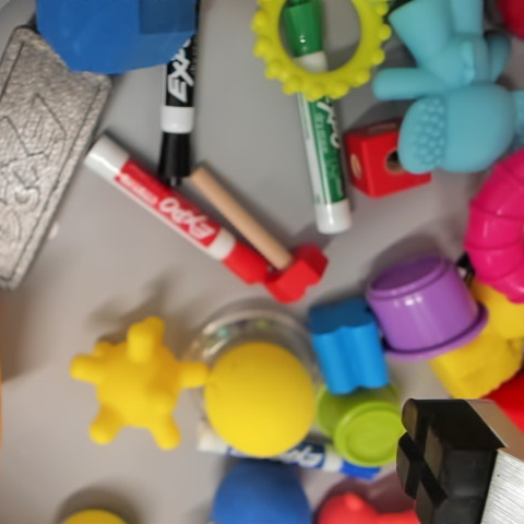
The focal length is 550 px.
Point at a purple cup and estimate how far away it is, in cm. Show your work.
Location: (426, 310)
Edges: (410, 260), (444, 352)
Span in the image = √((444 − 410)² + (352 − 260)²) = 98 px
Physical span ≈ 5.6 cm
Depth = focal length × physical span ÷ span in the image = 550 × 5.6 ÷ 98 = 31.4 cm
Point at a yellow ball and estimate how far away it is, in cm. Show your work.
Location: (259, 392)
Edges: (220, 358), (301, 439)
Span in the image = √((301 − 220)² + (439 − 358)²) = 115 px
Physical span ≈ 6.2 cm
Depth = focal length × physical span ÷ span in the image = 550 × 6.2 ÷ 115 = 29.7 cm
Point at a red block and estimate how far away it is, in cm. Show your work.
Location: (378, 174)
Edges: (374, 124), (395, 192)
Span in the image = √((395 − 374)² + (192 − 124)²) = 71 px
Physical span ≈ 3.7 cm
Depth = focal length × physical span ÷ span in the image = 550 × 3.7 ÷ 71 = 28.7 cm
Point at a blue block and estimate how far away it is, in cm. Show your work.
Location: (346, 338)
Edges: (337, 303), (357, 387)
Span in the image = √((357 − 337)² + (387 − 303)²) = 86 px
Physical span ≈ 4.9 cm
Depth = focal length × physical span ÷ span in the image = 550 × 4.9 ÷ 86 = 31.3 cm
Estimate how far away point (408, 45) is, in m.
0.271
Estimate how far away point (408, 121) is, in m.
0.266
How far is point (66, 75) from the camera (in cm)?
26.0
